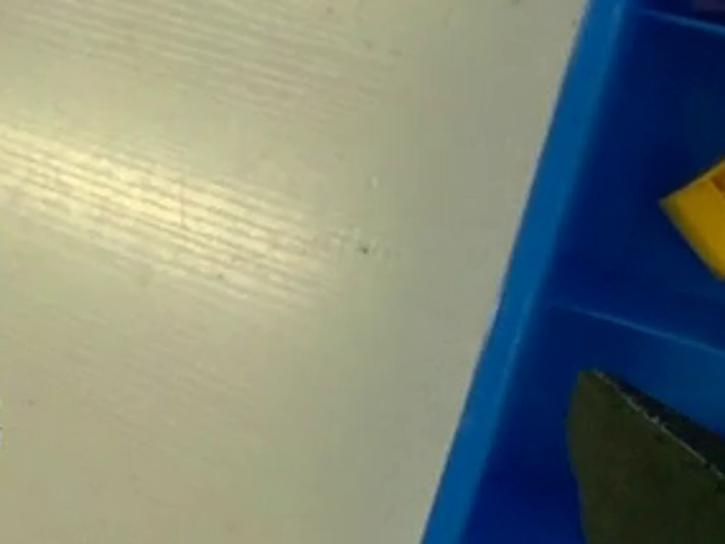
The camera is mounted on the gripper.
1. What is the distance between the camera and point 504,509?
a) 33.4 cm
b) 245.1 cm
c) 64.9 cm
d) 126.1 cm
a)
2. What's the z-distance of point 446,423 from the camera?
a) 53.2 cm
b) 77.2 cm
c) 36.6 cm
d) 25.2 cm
c)
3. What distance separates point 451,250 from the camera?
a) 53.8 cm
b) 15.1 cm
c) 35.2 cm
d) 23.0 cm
c)
